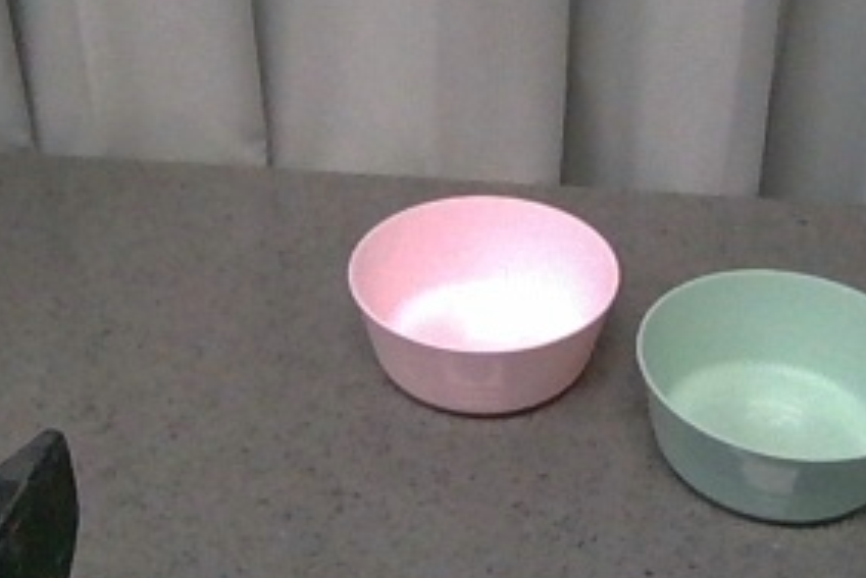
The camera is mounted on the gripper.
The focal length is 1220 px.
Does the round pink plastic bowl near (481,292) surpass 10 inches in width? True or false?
false
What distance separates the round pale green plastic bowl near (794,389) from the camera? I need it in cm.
52.7
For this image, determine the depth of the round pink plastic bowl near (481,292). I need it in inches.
23.3
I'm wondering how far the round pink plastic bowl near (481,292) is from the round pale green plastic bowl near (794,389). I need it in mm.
153
